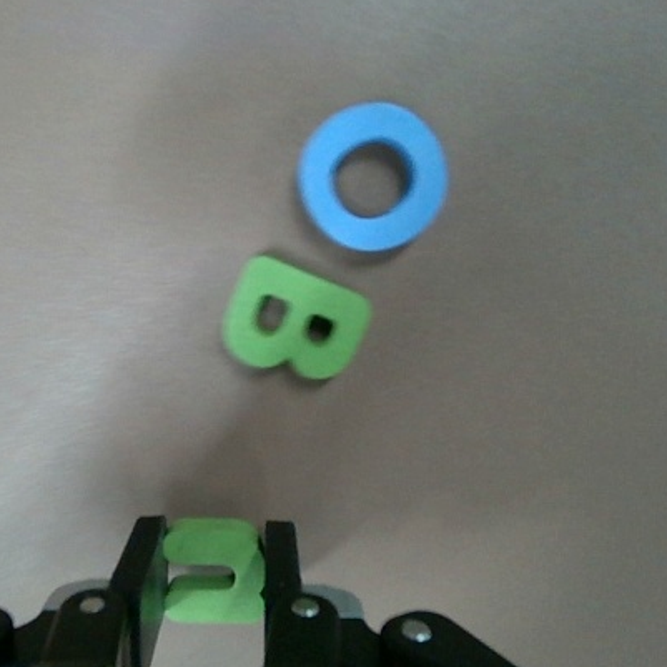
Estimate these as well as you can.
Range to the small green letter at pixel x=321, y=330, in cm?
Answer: 15.5 cm.
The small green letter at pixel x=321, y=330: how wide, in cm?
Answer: 2.2 cm.
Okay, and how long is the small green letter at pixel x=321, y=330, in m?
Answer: 0.031 m.
